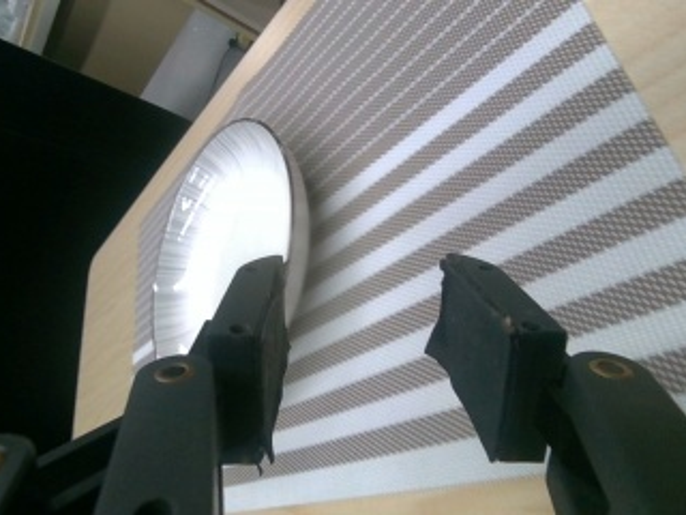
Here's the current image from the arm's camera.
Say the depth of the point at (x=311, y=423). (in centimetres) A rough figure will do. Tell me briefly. The distance from the camera to the point at (x=311, y=423) is 24 cm.
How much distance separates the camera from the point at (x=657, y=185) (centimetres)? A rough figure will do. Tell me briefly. Measured from the camera, the point at (x=657, y=185) is 15 cm away.
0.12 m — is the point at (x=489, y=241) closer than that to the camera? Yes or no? No.
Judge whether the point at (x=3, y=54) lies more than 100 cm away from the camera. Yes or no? Yes.
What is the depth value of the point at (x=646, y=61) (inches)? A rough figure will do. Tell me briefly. The point at (x=646, y=61) appears at a camera distance of 6 in.
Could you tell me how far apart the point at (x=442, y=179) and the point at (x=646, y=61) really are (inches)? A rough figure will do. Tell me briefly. As the crow flies, the point at (x=442, y=179) to the point at (x=646, y=61) is 3 in.
